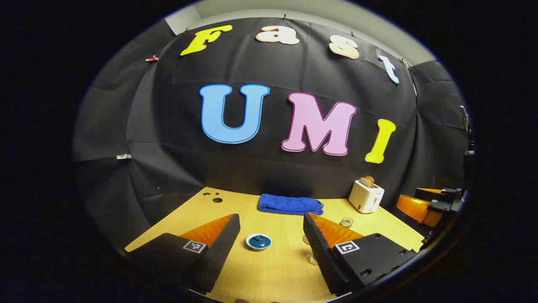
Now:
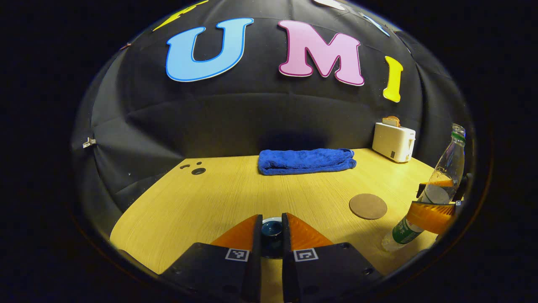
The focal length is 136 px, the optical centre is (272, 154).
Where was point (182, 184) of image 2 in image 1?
[204, 207]
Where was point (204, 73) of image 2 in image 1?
[230, 138]
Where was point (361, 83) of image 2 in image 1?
[344, 153]
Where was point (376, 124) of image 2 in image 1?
[355, 182]
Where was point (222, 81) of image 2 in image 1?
[243, 147]
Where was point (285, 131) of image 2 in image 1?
[280, 184]
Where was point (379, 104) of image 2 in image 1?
[360, 166]
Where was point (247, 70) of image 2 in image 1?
[260, 141]
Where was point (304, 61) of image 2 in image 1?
[300, 138]
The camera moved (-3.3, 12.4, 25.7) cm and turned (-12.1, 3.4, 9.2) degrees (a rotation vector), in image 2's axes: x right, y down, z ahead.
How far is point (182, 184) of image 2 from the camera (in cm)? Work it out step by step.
In image 1: (204, 207)
Lens distortion: too large to triangulate
Depth ≈ 36.3 cm
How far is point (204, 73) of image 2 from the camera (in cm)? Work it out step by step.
In image 1: (230, 138)
Lens distortion: too large to triangulate
Depth ≈ 32.7 cm
